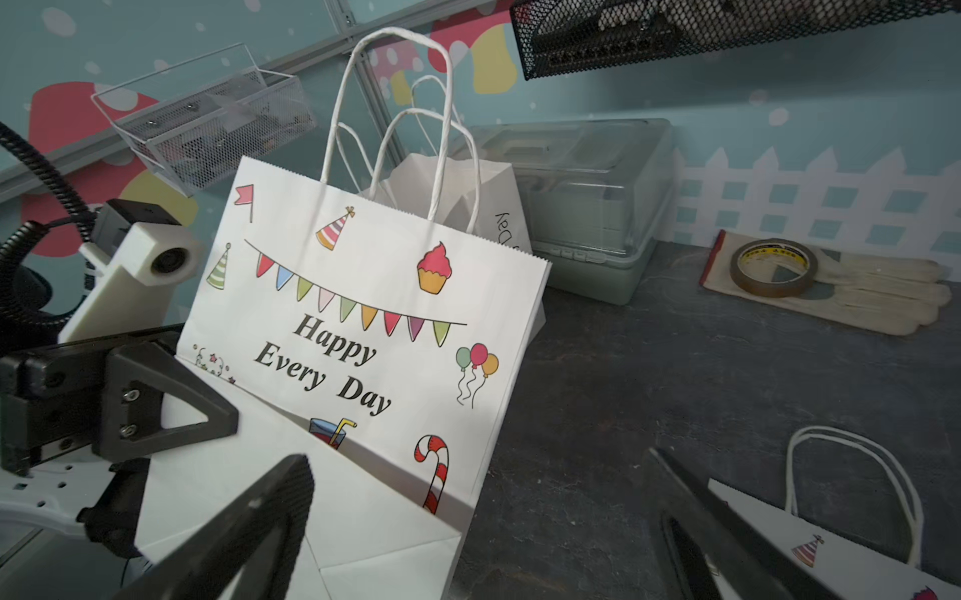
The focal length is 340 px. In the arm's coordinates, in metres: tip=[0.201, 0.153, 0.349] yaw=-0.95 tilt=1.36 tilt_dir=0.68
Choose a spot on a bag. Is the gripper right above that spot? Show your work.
Bag: pixel (362, 315)
Going straight down, the gripper lands: below the picture
Offset right in the picture ~ -0.076 m
Offset up in the picture ~ 0.106 m
Picture right, in the arm's axes = (cos(yaw), sin(yaw)) = (cos(-0.95), sin(-0.95)) = (0.582, -0.813)
Picture up, in the arm's axes = (-sin(yaw), cos(yaw)) = (0.813, 0.582)
Move = offset right * picture right + offset up * picture up = -0.076 * (0.582, -0.813) + 0.106 * (0.813, 0.582) = (0.042, 0.123) m
New position = tip + move = (0.201, 0.153) + (0.042, 0.123) = (0.243, 0.276) m
Length of the move = sqrt(0.042**2 + 0.123**2) = 0.130 m
Lined up (within 0.02 m)? 0.130 >= 0.02, so no
